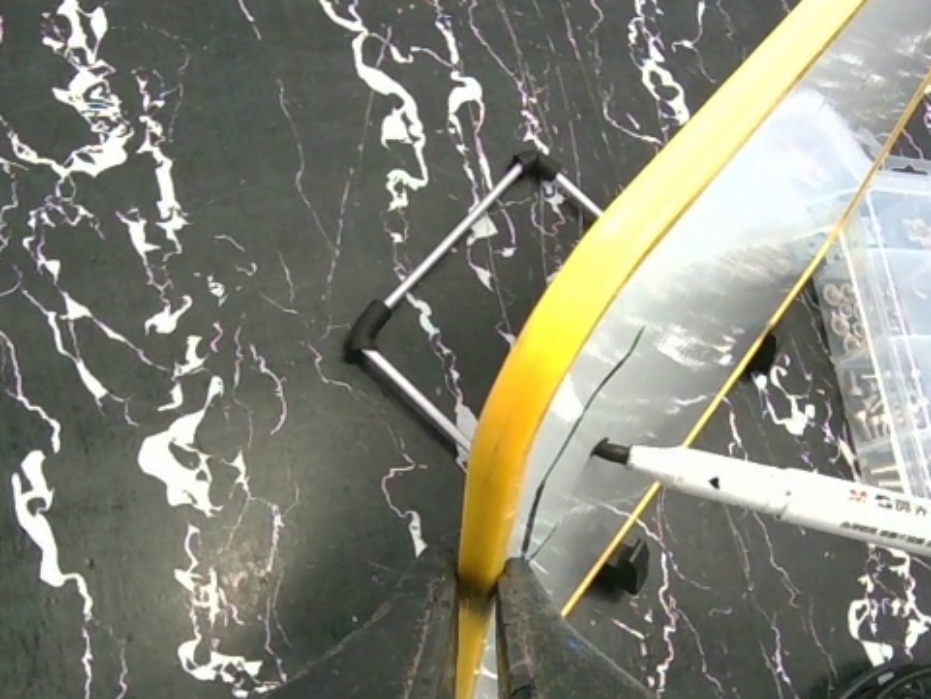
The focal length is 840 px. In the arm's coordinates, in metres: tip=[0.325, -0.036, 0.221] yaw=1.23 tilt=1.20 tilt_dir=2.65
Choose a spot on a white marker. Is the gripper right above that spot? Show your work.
White marker: at (860, 512)
Spot straight below the gripper: (293, 650)
Gap right in the picture ≈ 0.062 m
Gap up in the picture ≈ 0.008 m
Picture right, in the arm's axes = (cos(yaw), sin(yaw)) = (cos(1.23), sin(1.23)) = (0.334, 0.942)
Picture up, in the arm's axes = (-sin(yaw), cos(yaw)) = (-0.942, 0.334)
Move = gap right × picture right + gap up × picture up = 0.062 × (0.334, 0.942) + 0.008 × (-0.942, 0.334) = (0.013, 0.061) m
New position = tip + move = (0.325, -0.036) + (0.013, 0.061) = (0.338, 0.025) m
Distance to move = √(0.013² + 0.061²) = 0.062 m
Lined up (within 0.02 m)? 0.062 ≥ 0.02, so no
